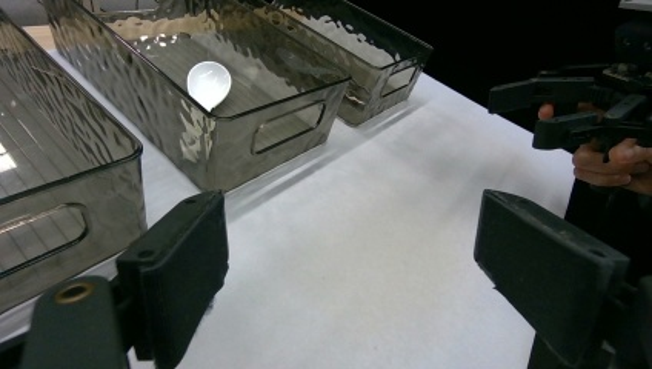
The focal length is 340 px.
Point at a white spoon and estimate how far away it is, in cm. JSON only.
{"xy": [209, 76], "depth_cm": 34.1}
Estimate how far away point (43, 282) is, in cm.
17.5
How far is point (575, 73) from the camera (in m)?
0.307
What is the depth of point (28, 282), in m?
0.167
